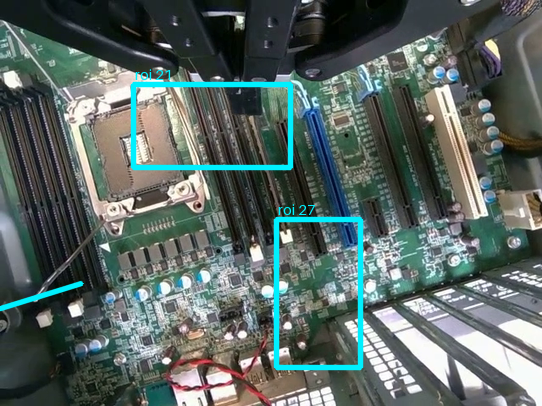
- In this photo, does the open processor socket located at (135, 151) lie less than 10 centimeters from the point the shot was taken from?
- nope
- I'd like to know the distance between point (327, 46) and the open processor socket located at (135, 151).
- About 16.3 centimeters.
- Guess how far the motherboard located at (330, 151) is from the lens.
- I'd estimate 21.0 centimeters.
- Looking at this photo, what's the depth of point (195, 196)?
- Around 21.8 centimeters.
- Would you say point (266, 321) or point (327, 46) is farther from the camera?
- The more distant is point (266, 321).
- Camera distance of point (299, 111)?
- Estimated at 22.1 centimeters.
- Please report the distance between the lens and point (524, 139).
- Estimated at 20.4 centimeters.
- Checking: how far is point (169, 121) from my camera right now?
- Maybe 21.9 centimeters.
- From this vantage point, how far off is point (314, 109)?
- 21.0 centimeters.
